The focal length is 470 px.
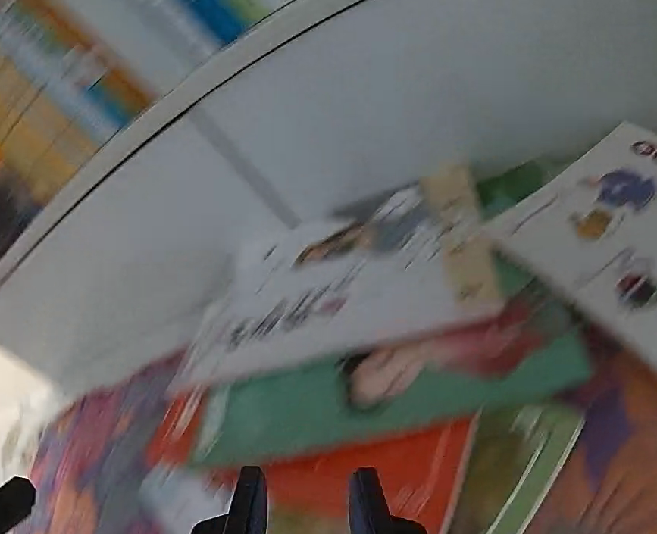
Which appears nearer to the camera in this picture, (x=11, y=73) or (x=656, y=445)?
(x=656, y=445)

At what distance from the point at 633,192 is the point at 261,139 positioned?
0.886ft

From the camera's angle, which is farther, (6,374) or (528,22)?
(6,374)

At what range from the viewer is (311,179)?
0.384 metres

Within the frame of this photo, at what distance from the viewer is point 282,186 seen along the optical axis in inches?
15.33

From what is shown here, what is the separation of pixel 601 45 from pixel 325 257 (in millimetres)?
269

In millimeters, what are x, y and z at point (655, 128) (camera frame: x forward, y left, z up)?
(304, -264, 128)

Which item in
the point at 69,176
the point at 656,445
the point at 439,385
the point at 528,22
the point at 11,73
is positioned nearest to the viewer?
the point at 656,445

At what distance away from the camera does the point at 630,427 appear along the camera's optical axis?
0.172 meters

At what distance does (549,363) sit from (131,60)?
0.385 m

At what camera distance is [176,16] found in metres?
0.326

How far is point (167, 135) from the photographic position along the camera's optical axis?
358 millimetres

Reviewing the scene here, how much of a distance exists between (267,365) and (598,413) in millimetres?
194

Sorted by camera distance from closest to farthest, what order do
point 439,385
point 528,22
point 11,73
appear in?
1. point 439,385
2. point 528,22
3. point 11,73

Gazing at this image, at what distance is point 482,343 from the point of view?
0.221 m

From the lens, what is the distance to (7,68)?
1.115 feet

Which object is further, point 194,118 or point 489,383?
point 194,118

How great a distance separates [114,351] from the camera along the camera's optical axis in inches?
21.38

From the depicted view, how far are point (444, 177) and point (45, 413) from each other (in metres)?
0.618

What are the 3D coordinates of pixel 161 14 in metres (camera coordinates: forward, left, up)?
(0.324, 0.129, 0.213)

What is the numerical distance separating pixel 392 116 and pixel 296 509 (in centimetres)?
27.7

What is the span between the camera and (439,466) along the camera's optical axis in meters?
0.194

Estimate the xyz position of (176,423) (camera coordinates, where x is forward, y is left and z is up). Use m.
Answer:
(0.314, 0.111, -0.112)
